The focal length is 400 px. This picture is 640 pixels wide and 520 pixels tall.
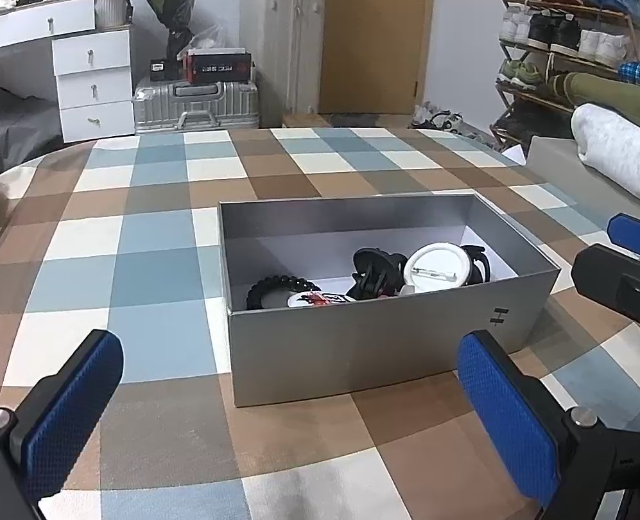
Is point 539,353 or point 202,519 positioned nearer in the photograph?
point 202,519

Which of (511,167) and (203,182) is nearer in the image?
(203,182)

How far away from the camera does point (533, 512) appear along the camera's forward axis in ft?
0.45

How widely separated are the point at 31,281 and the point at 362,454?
247mm

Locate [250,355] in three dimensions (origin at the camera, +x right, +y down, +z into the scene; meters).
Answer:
(-0.028, 0.040, 0.160)

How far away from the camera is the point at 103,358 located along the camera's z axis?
90mm

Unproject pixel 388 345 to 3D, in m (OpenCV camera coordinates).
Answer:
(0.033, 0.041, 0.184)

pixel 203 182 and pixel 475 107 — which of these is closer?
pixel 203 182

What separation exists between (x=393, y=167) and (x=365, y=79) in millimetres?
1986

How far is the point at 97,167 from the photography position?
401mm

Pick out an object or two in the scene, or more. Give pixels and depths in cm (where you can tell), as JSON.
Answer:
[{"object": "shoe rack", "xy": [565, 35], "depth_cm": 107.9}, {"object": "black beaded bracelet", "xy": [280, 286]}, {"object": "checked cloth", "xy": [174, 234], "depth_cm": 30.5}, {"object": "open grey box", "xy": [371, 350], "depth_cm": 18.1}, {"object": "white dresser", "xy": [83, 67], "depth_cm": 123.6}, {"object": "white round badge", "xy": [440, 268], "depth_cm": 22.7}]

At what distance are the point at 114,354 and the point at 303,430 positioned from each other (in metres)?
0.11

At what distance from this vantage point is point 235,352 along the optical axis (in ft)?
0.52

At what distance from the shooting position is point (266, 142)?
51.2cm

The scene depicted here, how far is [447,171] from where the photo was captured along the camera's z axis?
1.582 feet

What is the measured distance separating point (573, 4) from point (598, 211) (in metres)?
1.18

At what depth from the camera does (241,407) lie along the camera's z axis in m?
0.18

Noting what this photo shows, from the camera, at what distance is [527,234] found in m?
0.36
